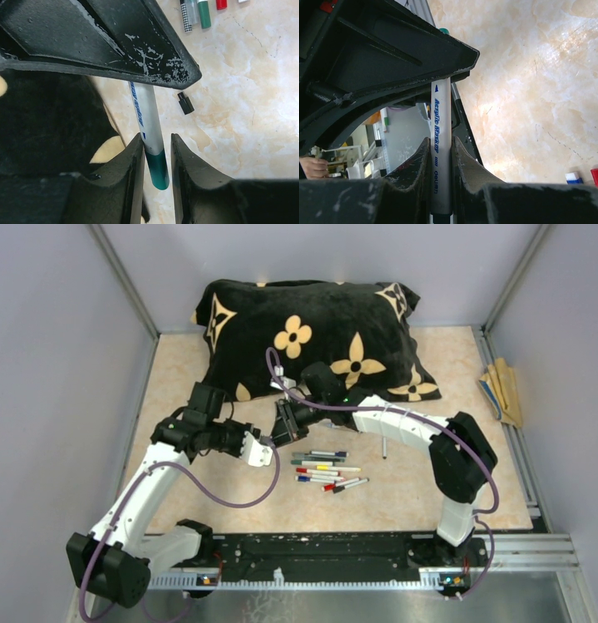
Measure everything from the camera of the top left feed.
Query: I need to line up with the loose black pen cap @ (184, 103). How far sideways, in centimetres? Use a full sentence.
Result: The off-center distance of the loose black pen cap @ (184, 103) from the gripper centerline is 4 cm right.
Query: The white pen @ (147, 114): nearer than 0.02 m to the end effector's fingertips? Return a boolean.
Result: False
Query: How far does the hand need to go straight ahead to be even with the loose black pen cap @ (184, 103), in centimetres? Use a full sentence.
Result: Looking down the gripper's axis, the fingertips are behind the loose black pen cap @ (184, 103) by 12 cm.
